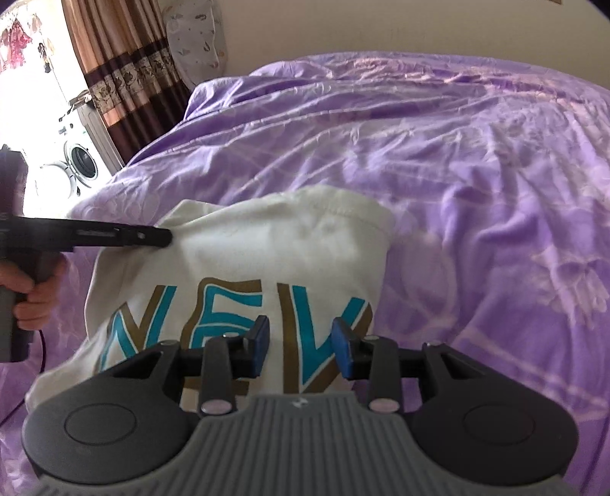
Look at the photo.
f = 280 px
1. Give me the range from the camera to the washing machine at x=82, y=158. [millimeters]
It's 1533 millimeters away.
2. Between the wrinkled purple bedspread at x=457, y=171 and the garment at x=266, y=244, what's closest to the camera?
The nearer one is the garment.
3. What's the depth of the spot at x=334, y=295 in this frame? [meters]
About 0.175 meters from the camera.
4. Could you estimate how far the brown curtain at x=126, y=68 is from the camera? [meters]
About 0.986 meters.
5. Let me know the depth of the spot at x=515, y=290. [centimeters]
Approximately 16.0 centimeters.
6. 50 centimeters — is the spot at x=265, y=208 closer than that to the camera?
Yep.
